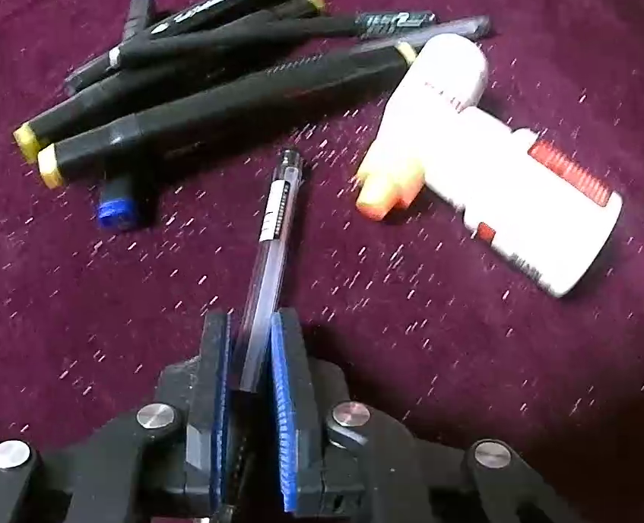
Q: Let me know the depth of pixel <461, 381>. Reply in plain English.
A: Around 12.7cm.
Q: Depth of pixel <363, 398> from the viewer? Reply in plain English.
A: Somewhere near 12.6cm.
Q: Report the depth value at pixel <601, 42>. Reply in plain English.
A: Maybe 17.3cm.
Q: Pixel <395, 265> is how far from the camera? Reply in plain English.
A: 14.5cm, roughly.
